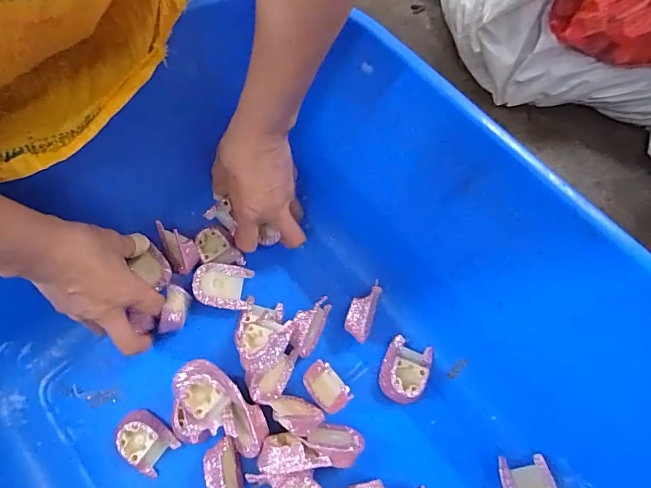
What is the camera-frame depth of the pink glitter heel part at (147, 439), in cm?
36.9
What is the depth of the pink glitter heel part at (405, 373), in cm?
37.6
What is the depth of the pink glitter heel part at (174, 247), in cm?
39.9
